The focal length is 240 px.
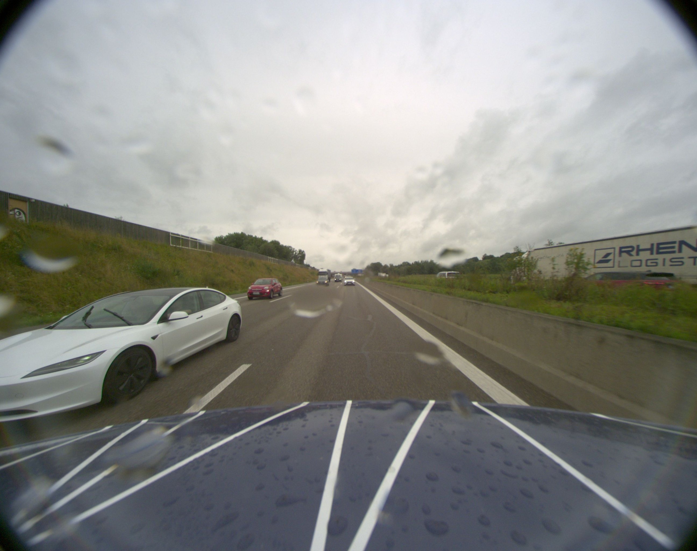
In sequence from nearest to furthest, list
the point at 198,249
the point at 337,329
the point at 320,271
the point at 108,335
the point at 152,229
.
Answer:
the point at 108,335 < the point at 337,329 < the point at 152,229 < the point at 198,249 < the point at 320,271

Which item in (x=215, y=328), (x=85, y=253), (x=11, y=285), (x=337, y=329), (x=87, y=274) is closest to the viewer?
(x=215, y=328)

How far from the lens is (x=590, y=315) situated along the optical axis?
4.01 meters

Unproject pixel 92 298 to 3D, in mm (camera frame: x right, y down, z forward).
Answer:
(-15930, 1260, 15150)

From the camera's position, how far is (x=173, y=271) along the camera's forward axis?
84.0 ft

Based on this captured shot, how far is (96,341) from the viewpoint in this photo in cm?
350

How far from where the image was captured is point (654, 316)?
366 cm

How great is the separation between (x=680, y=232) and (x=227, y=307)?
2103 cm

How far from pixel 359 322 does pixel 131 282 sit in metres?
20.4

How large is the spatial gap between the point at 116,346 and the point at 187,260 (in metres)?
32.5

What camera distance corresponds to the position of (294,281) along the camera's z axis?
68906mm

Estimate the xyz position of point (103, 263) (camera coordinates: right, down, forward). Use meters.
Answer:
(-19.77, -1.17, 19.67)

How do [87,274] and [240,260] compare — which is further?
[240,260]

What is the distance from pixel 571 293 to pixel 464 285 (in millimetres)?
4949

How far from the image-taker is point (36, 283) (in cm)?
1377

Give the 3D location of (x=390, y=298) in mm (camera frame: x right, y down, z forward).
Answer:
(2497, 1257, 15172)

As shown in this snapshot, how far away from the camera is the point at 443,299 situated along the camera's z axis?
23.3 ft

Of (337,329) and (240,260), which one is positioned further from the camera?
(240,260)

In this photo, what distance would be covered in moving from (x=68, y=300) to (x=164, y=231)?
74.0 ft

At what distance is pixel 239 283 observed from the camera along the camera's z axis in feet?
117

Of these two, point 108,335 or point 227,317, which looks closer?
point 108,335

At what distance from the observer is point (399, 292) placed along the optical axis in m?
12.7

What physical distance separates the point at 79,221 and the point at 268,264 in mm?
45574
